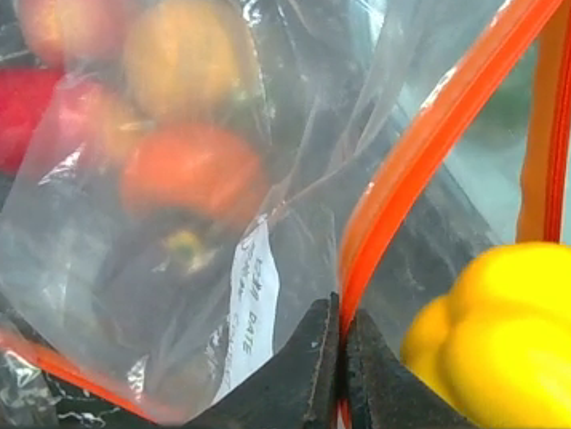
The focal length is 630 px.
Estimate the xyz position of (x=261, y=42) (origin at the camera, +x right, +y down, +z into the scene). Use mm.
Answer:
(-13, -101, 378)

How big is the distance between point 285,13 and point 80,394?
282 millimetres

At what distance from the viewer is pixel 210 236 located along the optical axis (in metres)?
0.350

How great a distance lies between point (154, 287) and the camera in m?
0.347

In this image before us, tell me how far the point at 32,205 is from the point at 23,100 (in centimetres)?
7.4

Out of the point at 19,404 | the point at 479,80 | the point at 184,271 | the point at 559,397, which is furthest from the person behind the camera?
the point at 19,404

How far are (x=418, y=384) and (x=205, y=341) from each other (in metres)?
0.297

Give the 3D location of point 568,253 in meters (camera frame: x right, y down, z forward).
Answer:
(0.056, 0.008, 0.119)

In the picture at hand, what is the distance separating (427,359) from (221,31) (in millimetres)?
285

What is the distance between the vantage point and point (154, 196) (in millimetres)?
354

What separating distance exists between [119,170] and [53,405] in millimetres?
163

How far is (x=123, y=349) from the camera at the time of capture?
0.381 meters

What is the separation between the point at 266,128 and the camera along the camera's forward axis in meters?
0.370

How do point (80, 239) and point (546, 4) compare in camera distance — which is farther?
point (80, 239)

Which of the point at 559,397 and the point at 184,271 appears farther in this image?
the point at 184,271

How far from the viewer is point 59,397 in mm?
418

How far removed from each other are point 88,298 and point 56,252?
0.038 m

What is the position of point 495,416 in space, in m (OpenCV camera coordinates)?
(0.035, 0.034, 0.102)

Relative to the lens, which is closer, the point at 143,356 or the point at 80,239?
the point at 143,356

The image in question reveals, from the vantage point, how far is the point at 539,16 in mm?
114

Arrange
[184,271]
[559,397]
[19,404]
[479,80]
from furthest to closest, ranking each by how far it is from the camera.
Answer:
[19,404]
[184,271]
[479,80]
[559,397]

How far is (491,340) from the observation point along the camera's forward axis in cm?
10.6

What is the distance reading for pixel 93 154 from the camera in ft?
1.272
